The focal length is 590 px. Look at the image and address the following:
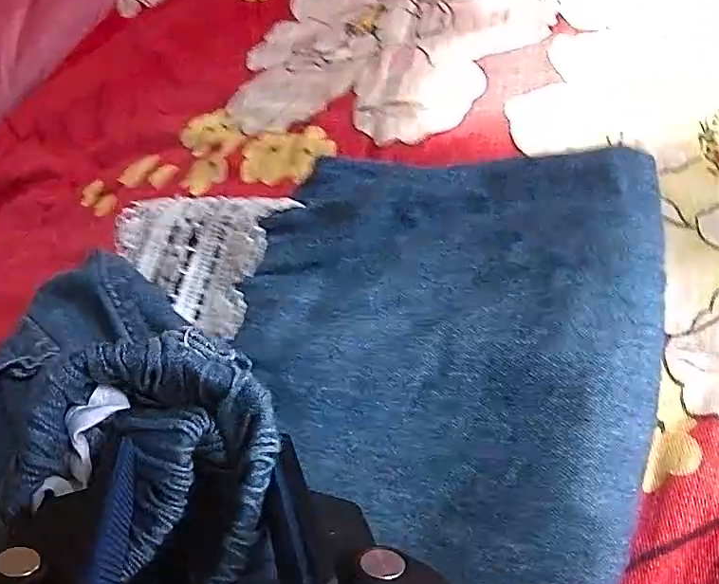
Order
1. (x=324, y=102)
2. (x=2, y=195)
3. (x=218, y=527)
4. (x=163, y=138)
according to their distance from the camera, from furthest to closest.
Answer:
(x=2, y=195) → (x=163, y=138) → (x=324, y=102) → (x=218, y=527)

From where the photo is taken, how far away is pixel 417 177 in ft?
0.505

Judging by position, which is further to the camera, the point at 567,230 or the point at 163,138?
the point at 163,138

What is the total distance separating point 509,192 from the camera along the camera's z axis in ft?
0.467

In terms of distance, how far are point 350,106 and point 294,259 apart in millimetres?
102

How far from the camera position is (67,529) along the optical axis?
0.074m

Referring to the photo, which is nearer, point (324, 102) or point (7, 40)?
point (324, 102)

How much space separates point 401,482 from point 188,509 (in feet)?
0.152

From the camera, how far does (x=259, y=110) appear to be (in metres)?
0.261

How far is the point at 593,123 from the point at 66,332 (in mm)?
179

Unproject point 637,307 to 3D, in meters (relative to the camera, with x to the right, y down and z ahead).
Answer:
(0.062, 0.003, 0.118)

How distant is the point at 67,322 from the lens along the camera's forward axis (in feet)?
0.486

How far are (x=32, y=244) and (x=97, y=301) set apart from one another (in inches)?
7.25

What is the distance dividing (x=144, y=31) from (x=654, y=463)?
1.412 ft

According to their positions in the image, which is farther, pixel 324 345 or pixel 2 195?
pixel 2 195

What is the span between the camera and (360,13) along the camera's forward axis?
0.275 meters

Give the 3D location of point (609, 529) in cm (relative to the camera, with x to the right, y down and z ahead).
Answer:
(5.2, 4.5, 10.2)

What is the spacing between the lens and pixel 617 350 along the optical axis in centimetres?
11.5

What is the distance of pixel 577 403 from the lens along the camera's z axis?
0.113 metres

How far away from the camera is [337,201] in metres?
0.158

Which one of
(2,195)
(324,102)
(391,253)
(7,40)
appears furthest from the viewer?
(7,40)

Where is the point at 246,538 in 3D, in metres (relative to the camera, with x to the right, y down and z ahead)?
(-0.019, 0.045, 0.099)

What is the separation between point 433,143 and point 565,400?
11.5 cm
